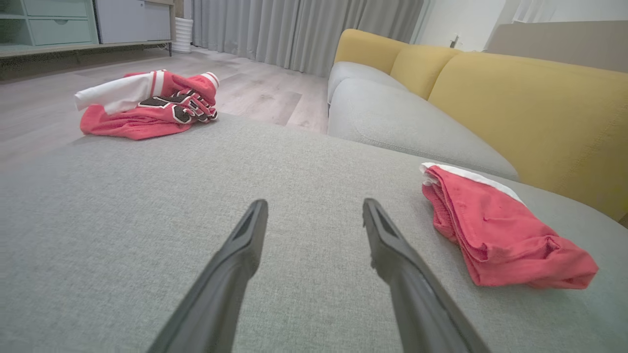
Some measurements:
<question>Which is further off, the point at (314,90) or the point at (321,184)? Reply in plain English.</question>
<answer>The farther one is the point at (314,90).</answer>
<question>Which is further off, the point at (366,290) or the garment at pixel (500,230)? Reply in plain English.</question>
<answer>The farther one is the garment at pixel (500,230).</answer>
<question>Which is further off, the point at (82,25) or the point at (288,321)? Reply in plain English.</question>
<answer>The farther one is the point at (82,25).</answer>
